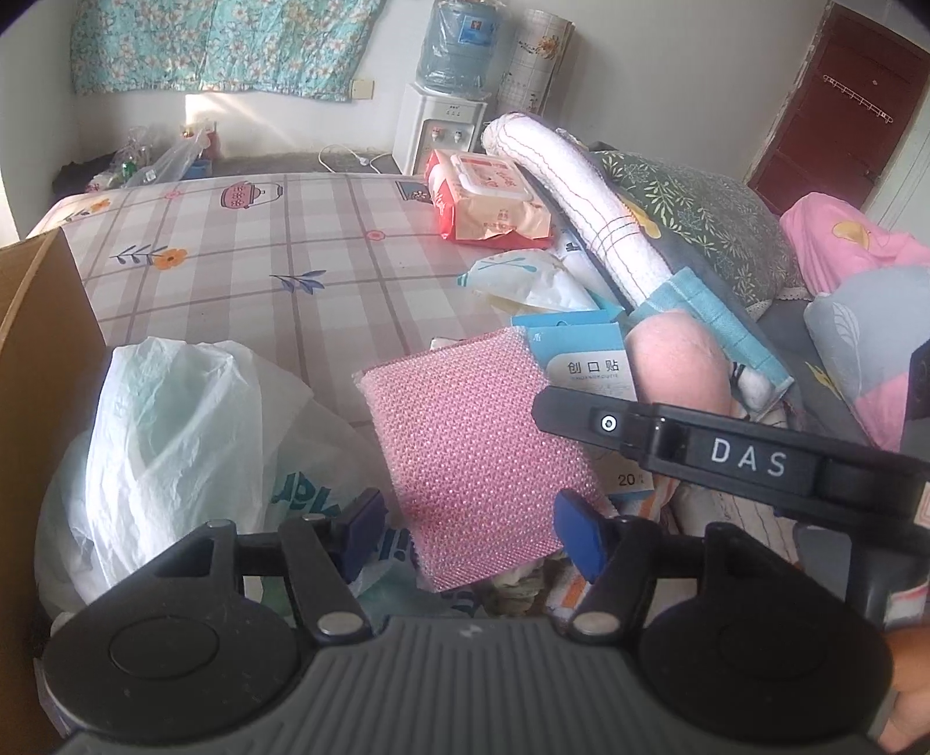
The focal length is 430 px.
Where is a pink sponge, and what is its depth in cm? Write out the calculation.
Pixel: (472, 459)
Edge pixels: (448, 346), (523, 566)
Apparent size = √((523 - 448)² + (566 - 346)²) = 232 px
Real size ≈ 9.9 cm
Depth = focal length × real size / apparent size = 430 × 9.9 / 232 = 18.3 cm
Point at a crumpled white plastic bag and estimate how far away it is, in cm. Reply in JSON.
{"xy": [175, 431], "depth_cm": 12.8}
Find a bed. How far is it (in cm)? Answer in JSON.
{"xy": [261, 256], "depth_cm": 35.5}
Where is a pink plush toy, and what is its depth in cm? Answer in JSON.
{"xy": [680, 360], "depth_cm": 24.6}
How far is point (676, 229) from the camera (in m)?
0.419
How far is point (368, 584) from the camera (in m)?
0.142
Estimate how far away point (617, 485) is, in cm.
21.4
